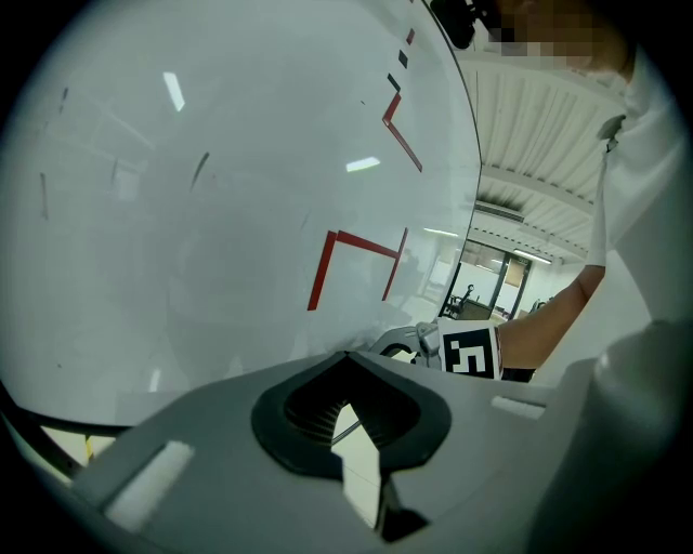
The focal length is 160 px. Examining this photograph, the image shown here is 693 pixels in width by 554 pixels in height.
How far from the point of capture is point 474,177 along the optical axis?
561 mm

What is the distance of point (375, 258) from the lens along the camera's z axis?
20.9cm

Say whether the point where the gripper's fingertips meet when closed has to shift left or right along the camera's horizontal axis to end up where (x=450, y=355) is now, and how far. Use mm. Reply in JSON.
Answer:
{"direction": "right", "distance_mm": 106}

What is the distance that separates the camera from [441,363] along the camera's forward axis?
158mm

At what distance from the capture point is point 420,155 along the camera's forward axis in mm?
209

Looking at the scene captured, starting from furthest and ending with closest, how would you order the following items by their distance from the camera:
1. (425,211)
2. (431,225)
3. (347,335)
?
(431,225) → (425,211) → (347,335)

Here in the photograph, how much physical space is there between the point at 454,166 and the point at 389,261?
34.0 centimetres

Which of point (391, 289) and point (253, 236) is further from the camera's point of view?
point (391, 289)

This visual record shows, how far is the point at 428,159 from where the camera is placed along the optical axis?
22.8 centimetres

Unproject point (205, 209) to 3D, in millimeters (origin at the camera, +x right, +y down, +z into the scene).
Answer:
(-84, -39, 75)

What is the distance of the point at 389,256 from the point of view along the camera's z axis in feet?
0.765

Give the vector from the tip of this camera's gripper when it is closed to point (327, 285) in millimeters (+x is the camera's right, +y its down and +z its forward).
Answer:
(-28, -44, 56)

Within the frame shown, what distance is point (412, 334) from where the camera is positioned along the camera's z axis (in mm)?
215

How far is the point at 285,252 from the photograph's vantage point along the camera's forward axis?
0.123m

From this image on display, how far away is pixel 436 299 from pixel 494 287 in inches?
167.24

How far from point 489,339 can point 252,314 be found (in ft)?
0.721

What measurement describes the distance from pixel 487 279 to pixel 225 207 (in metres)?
4.913

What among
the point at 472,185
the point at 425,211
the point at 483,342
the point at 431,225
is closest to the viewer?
the point at 483,342

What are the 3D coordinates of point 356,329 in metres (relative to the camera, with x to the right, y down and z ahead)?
(0.015, 0.081, 0.238)

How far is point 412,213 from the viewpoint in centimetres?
24.1

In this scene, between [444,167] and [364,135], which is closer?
[364,135]

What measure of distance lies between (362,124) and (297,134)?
7.4 cm

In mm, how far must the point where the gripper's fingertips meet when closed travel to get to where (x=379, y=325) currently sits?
191

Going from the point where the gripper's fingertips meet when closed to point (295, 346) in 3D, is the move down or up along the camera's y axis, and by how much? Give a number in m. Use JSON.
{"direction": "down", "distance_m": 0.023}

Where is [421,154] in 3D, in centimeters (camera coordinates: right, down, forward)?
(11.8, -19.2, 21.0)

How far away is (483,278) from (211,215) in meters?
4.893

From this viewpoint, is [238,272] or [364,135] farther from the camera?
[364,135]
